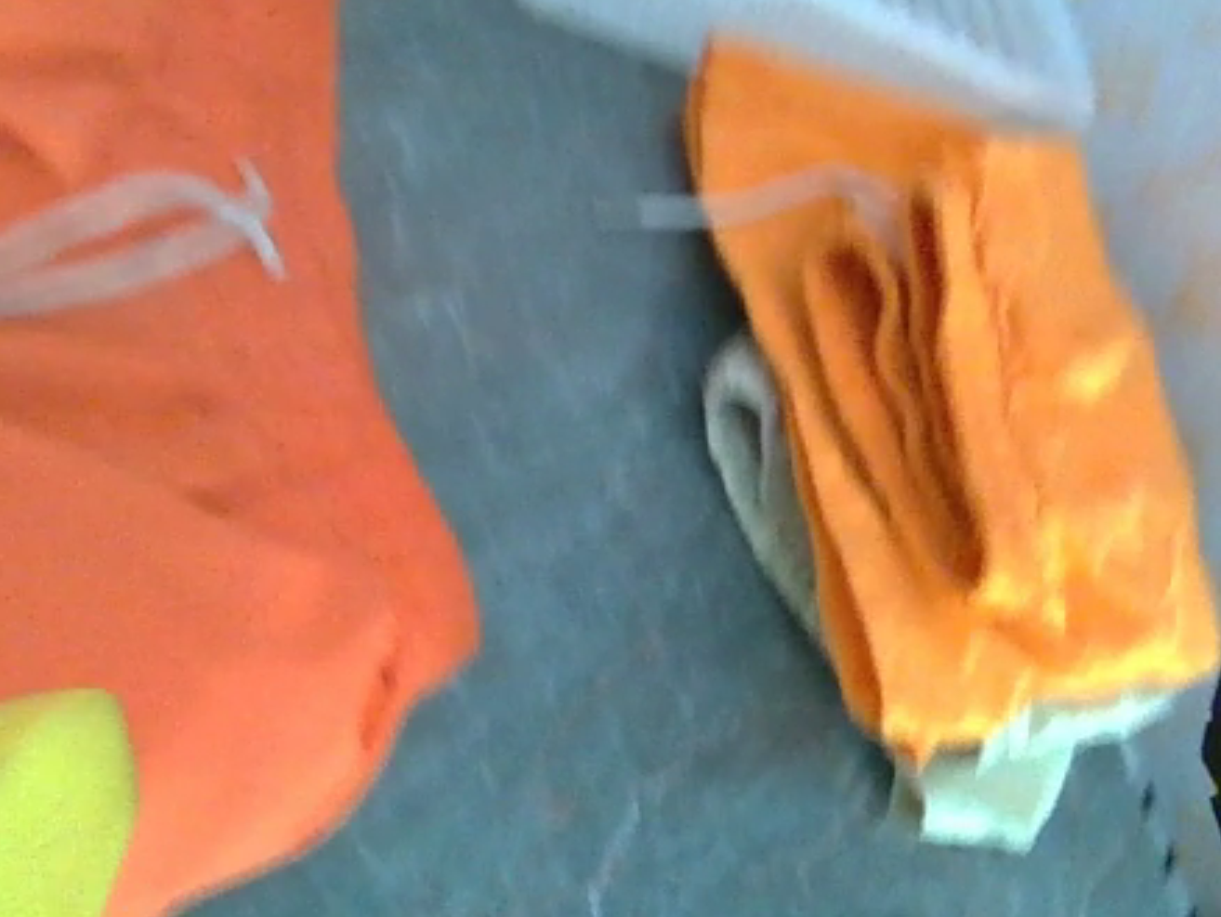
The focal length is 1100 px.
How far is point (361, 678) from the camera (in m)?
0.262
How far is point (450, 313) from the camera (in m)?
0.374
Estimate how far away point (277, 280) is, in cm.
31.8
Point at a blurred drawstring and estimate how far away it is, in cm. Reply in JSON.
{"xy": [79, 238], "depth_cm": 27.9}
